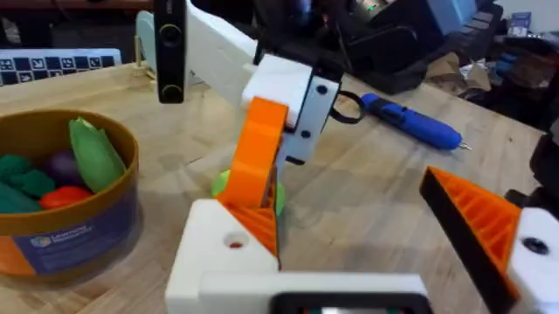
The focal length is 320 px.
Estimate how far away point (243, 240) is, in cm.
10.8
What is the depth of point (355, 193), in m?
0.451
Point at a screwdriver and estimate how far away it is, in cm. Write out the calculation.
Pixel: (420, 126)
Edge pixels: (410, 134), (420, 113)
Apparent size = √((420 − 410)² + (134 − 113)²) = 23 px
Real size ≈ 4.4 cm
Distance = focal length × real size ÷ apparent size = 320 × 4.4 ÷ 23 = 61.2 cm
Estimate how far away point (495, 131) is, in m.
0.744
